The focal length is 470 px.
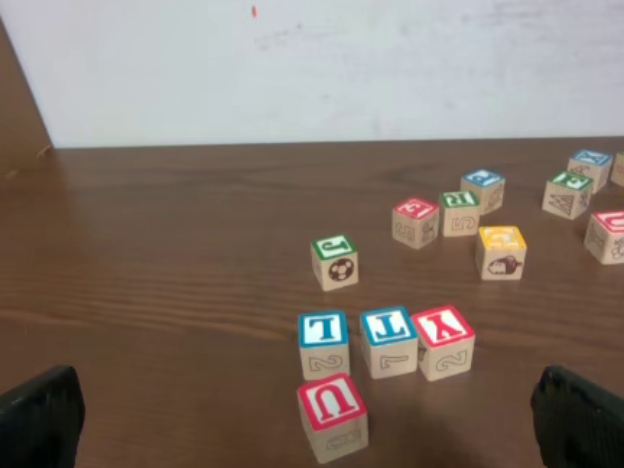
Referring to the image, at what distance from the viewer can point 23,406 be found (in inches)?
3.06

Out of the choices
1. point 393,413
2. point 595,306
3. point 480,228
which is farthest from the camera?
point 480,228

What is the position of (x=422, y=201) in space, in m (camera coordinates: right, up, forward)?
(0.097, 0.029, 0.416)

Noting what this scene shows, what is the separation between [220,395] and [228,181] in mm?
305

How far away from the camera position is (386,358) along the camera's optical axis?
0.289 metres

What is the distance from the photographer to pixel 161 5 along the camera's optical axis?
566mm

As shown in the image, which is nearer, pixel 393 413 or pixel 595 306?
pixel 393 413

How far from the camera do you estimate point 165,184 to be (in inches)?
22.09

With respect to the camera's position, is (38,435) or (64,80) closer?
(38,435)

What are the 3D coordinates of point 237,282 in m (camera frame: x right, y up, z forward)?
(-0.063, -0.040, 0.394)

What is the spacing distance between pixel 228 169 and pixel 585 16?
0.433 meters

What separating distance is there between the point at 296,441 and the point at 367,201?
27.2 cm

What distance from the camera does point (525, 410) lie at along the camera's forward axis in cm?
27.2

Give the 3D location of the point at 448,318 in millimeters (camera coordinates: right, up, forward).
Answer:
(85, -53, 296)

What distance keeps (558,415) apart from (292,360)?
24.6 centimetres

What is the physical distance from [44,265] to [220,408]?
0.857 ft

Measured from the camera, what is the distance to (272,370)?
31.2cm

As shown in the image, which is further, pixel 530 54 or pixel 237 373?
pixel 530 54

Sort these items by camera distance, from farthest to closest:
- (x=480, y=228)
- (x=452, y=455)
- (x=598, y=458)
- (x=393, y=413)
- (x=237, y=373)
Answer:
(x=480, y=228)
(x=237, y=373)
(x=393, y=413)
(x=452, y=455)
(x=598, y=458)

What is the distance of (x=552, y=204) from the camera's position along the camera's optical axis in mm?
431

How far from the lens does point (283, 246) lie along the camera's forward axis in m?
0.431

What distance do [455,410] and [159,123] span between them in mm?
544

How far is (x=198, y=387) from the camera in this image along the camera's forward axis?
30.5 centimetres
